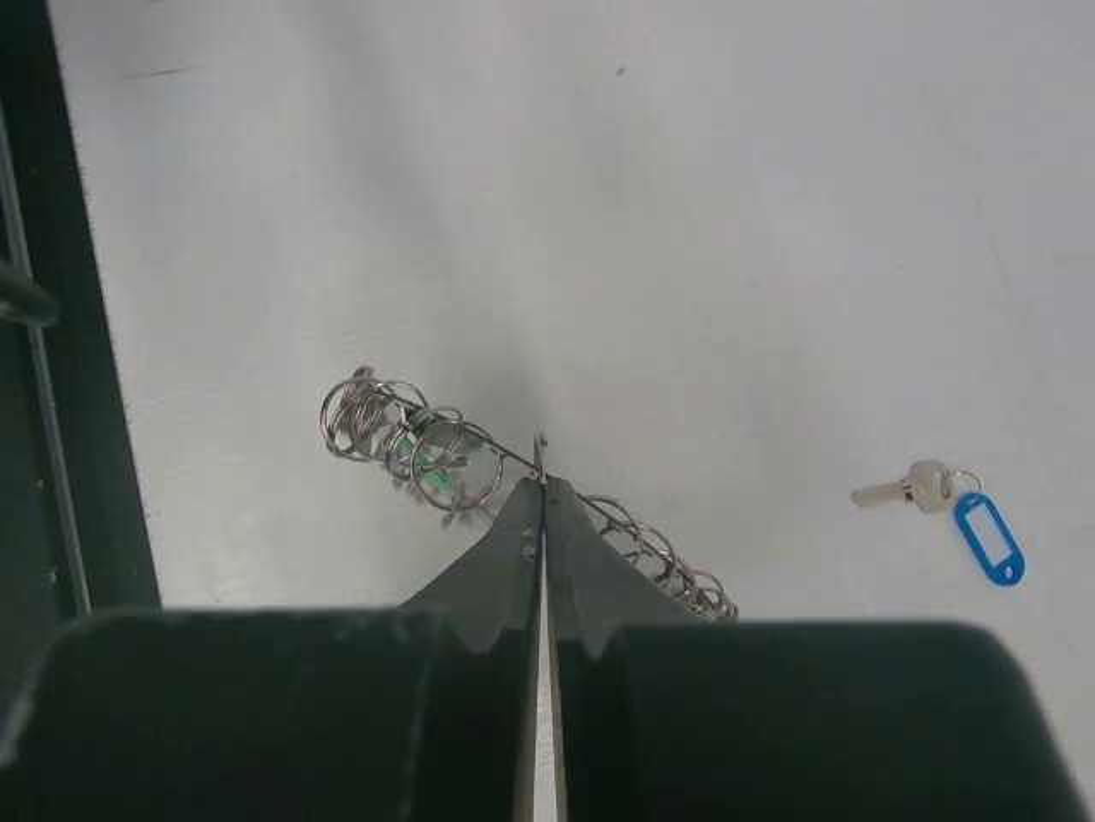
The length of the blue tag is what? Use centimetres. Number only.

4.9

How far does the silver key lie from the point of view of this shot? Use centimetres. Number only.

32.8

